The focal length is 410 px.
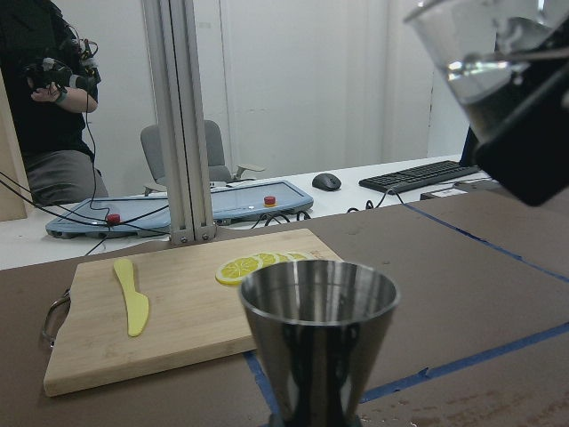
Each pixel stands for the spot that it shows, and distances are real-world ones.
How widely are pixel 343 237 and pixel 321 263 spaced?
51.2 centimetres

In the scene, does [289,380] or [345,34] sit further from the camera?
[345,34]

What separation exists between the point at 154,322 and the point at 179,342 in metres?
0.046

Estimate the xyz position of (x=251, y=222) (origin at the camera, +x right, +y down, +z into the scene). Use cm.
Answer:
(-8.3, 1.7, 101.3)

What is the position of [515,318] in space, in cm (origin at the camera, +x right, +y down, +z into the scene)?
(24.0, 10.8, 43.1)

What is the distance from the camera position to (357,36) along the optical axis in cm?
259.5

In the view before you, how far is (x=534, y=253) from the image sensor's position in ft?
1.897

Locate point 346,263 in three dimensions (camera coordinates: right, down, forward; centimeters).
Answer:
(2.1, 1.7, 14.5)

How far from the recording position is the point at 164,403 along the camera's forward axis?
1.099ft

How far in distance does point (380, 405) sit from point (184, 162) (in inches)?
16.28

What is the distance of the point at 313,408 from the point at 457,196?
0.802m

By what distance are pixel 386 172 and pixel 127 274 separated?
1.100 m

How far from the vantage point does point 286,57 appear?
8.445 ft

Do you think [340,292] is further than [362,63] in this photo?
No

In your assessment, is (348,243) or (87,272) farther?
(348,243)

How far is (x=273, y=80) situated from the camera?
2586 mm

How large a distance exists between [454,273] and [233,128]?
7.245ft

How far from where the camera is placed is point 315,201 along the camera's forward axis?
1164 mm

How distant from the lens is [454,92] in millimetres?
115

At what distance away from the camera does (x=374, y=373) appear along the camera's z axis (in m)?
0.361

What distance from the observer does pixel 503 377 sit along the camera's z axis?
350mm

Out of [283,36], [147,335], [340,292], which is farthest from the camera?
[283,36]

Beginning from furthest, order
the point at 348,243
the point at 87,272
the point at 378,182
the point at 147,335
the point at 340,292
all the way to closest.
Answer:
1. the point at 378,182
2. the point at 348,243
3. the point at 87,272
4. the point at 147,335
5. the point at 340,292
